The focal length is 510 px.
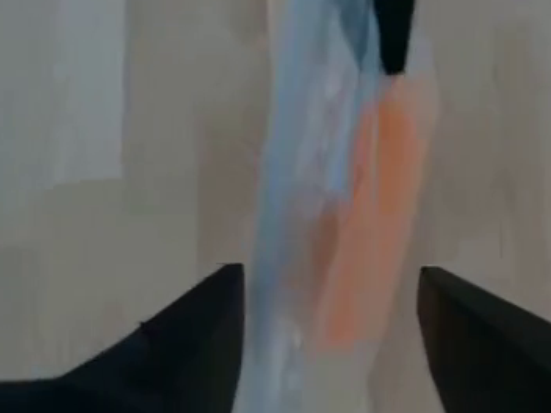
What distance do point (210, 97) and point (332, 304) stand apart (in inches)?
5.33

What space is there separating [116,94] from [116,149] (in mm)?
33

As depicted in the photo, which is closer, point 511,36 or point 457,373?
point 457,373

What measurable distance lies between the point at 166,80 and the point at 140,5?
0.052 metres

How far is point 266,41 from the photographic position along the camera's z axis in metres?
0.298

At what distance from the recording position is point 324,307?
0.885 ft

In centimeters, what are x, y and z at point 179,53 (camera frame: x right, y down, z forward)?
(-5.7, -9.0, 29.9)

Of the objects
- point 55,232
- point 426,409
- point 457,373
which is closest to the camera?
point 457,373

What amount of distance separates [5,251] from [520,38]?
1.045 ft

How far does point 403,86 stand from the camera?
0.948 feet

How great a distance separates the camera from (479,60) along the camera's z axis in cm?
28.9

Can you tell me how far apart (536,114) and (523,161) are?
29 millimetres

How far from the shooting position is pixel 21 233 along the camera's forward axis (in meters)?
0.285

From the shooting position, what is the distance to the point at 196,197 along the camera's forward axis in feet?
0.930

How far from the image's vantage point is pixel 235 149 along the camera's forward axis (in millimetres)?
287

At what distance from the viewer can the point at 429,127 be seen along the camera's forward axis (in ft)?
0.931

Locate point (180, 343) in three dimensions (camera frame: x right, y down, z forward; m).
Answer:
(-0.013, 0.019, 0.069)

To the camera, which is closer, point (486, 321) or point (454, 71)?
point (486, 321)

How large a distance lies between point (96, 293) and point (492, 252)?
8.48 inches

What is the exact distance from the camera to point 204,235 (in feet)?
0.918

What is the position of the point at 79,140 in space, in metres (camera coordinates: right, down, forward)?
(-0.113, -0.038, 0.293)

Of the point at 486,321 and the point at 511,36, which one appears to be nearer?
the point at 486,321

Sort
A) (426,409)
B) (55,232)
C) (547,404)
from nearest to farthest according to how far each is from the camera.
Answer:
1. (547,404)
2. (426,409)
3. (55,232)
